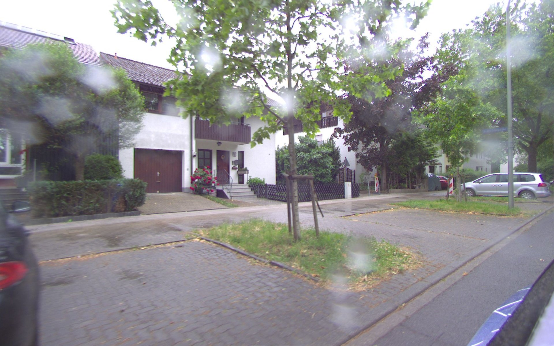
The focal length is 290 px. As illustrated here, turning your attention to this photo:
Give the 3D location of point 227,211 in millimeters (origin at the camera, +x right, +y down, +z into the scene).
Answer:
(-1760, 1544, 10910)

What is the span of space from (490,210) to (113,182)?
540 inches

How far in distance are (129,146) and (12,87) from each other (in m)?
3.91

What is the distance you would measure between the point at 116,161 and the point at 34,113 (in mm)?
3712

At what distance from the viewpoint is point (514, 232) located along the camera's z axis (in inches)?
294

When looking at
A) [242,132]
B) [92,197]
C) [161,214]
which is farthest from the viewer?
[242,132]

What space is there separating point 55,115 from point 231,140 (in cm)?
933

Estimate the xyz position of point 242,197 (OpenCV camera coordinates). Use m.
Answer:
(-1.74, 1.55, 16.24)

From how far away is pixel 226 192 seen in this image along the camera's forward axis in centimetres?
1643

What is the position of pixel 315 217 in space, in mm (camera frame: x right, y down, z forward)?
(1401, 1535, 9466)

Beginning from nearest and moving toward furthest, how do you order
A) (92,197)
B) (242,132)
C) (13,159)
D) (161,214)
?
(92,197) → (161,214) → (13,159) → (242,132)

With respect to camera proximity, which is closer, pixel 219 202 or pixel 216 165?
pixel 219 202

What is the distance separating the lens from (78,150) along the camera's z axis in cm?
1015

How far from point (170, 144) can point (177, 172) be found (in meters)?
1.48

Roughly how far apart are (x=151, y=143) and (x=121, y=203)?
16.3 ft

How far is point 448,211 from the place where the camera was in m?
11.5

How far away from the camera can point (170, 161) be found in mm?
14875

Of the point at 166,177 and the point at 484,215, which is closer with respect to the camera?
the point at 484,215

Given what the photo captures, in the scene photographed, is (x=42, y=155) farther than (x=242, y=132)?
No

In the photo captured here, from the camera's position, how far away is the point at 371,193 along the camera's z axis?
71.2 ft

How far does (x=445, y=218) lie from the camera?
979 centimetres

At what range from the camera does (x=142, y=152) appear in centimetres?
1402

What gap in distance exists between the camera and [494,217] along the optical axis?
9.73 m
